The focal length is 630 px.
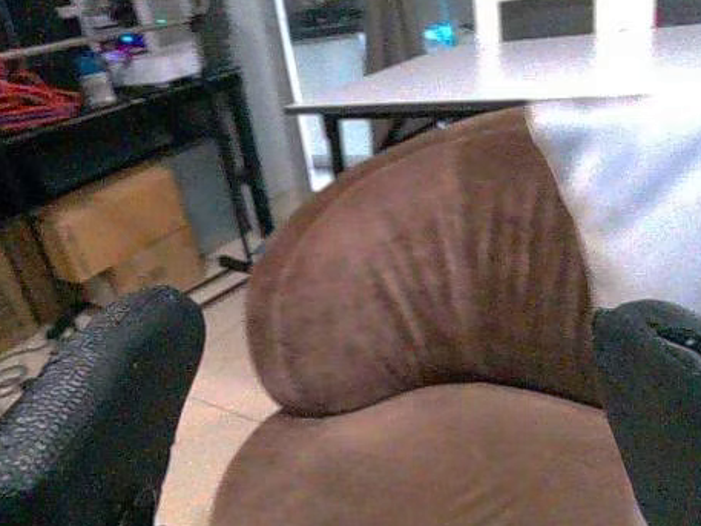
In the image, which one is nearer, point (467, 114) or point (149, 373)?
point (149, 373)

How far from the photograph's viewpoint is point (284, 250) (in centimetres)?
81.2

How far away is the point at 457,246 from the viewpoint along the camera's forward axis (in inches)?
32.22

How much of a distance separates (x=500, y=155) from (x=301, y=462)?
0.462 meters

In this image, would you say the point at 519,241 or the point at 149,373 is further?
the point at 519,241

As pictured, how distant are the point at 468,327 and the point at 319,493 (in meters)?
0.293

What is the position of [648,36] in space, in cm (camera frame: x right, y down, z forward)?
(57.6, -44.0, 121.4)

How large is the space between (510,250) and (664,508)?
73.4cm

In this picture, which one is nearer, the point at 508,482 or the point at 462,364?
the point at 508,482

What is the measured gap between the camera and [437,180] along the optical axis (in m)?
0.833

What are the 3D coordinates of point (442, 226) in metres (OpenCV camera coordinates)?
(0.120, -0.048, 0.823)

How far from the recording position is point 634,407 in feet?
0.283

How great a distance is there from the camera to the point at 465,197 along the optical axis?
0.819 meters

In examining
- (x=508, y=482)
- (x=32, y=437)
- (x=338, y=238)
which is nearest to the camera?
(x=32, y=437)

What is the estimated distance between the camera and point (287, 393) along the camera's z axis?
80.3 centimetres

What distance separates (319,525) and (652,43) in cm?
101.5

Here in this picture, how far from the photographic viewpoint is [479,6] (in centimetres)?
146.3

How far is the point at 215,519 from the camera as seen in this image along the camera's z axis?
73.1 cm

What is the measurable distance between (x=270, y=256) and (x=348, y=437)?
0.251 meters

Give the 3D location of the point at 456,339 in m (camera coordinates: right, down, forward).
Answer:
(0.142, 0.104, 0.841)

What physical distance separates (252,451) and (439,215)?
389 millimetres

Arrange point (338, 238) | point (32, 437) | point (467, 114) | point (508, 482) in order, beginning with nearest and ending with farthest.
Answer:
point (32, 437), point (508, 482), point (338, 238), point (467, 114)

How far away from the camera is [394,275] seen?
82.2cm
